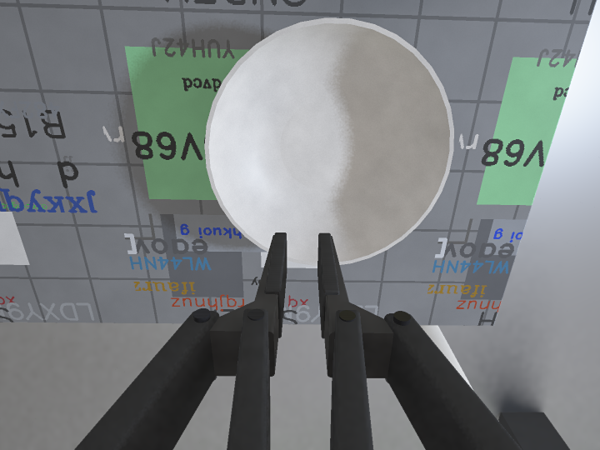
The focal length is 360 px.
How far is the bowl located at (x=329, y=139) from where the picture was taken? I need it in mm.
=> Approx. 295 mm.
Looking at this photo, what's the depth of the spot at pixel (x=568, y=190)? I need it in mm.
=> Approx. 1329 mm.
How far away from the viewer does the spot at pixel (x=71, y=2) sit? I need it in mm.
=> Approx. 255 mm.
